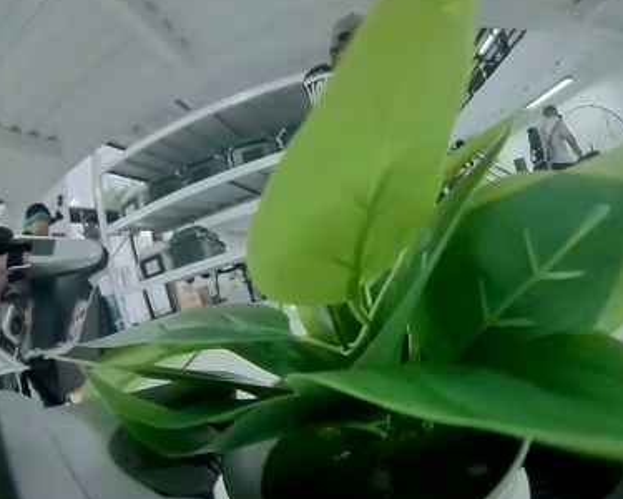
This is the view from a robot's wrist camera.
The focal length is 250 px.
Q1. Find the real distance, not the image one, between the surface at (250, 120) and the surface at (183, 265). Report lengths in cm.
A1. Close to 107.7 centimetres.

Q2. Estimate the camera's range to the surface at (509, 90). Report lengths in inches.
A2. Approximately 130.5 inches.

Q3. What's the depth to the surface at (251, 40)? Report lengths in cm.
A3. Somewhere near 197.8 centimetres.

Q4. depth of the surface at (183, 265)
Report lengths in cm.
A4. Approximately 171.0 centimetres.

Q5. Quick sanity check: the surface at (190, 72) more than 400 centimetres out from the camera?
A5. No

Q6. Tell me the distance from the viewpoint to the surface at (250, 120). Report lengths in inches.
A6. 66.2 inches, roughly.

